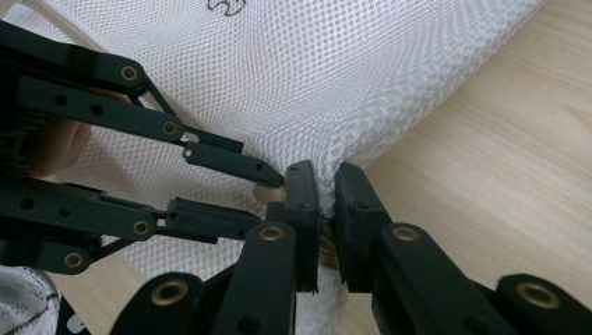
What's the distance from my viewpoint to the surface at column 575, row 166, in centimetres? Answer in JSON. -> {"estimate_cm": 15.0}
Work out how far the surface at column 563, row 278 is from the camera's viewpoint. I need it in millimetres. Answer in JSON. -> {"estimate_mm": 138}
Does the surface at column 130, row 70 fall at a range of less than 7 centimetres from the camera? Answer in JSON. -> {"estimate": false}
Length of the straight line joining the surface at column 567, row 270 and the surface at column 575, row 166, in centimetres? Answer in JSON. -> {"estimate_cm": 5.1}
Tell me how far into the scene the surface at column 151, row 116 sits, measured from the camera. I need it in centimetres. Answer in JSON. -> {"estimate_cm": 11.6}
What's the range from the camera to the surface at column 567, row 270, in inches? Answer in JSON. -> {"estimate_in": 5.5}
